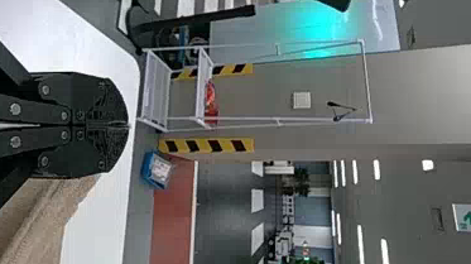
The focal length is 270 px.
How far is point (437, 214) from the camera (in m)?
3.20
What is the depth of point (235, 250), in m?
4.86
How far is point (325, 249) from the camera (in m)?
13.18
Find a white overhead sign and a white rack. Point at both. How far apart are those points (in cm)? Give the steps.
White overhead sign: at (470, 212), depth: about 232.8 cm
White rack: at (157, 116), depth: about 216.6 cm
Offset across the image: about 277.0 cm
Depth offset = 232.8 - 216.6 = 16.2 cm
Straight-line distance = sqrt(offset across the image^2 + depth offset^2) = sqrt(277.0^2 + 16.2^2) = 277.5 cm
